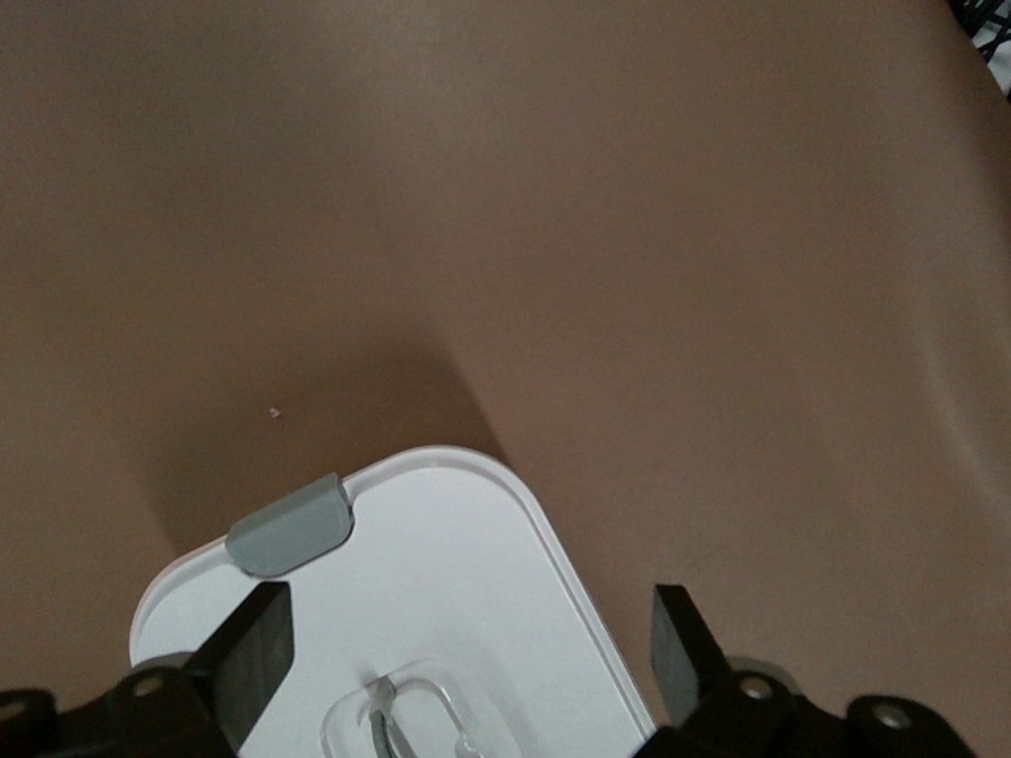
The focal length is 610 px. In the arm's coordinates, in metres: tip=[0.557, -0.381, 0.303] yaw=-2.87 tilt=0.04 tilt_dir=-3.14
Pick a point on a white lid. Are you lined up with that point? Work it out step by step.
White lid: at (454, 575)
Where the gripper would land: (478, 479)
Error right in the picture ≈ -0.014 m
Error up in the picture ≈ -0.051 m
Picture right, in the arm's axes = (cos(yaw), sin(yaw)) = (cos(-2.87), sin(-2.87)) = (-0.963, -0.268)
Picture up, in the arm's axes = (-sin(yaw), cos(yaw)) = (0.268, -0.963)
Move = error right × picture right + error up × picture up = -0.014 × (-0.963, -0.268) + (-0.051) × (0.268, -0.963) = (0.000, 0.053) m
Target = tip + move = (0.557, -0.381) + (0.000, 0.053) = (0.557, -0.328) m
Length of the move = √(0.000² + 0.053²) = 0.053 m
Lined up (within 0.02 m)? 0.053 ≥ 0.02, so no
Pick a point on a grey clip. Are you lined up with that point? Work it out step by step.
Grey clip: at (310, 521)
Where the gripper would land: (478, 479)
Error right in the picture ≈ -0.085 m
Error up in the picture ≈ -0.018 m
Picture right, in the arm's axes = (cos(yaw), sin(yaw)) = (cos(-2.87), sin(-2.87)) = (-0.963, -0.268)
Picture up, in the arm's axes = (-sin(yaw), cos(yaw)) = (0.268, -0.963)
Move = error right × picture right + error up × picture up = -0.085 × (-0.963, -0.268) + (-0.018) × (0.268, -0.963) = (0.077, 0.040) m
Target = tip + move = (0.557, -0.381) + (0.077, 0.040) = (0.634, -0.341) m
Length of the move = √(0.077² + 0.040²) = 0.087 m
Lined up (within 0.02 m)? 0.087 ≥ 0.02, so no
